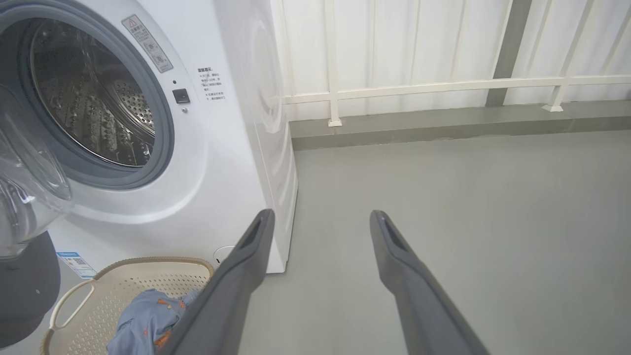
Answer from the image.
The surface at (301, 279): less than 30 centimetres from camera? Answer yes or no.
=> No.
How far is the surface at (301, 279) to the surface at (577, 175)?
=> ~97.2 centimetres.
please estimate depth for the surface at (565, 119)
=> ~102.2 centimetres.
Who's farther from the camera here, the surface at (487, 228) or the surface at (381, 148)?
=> The surface at (381, 148).
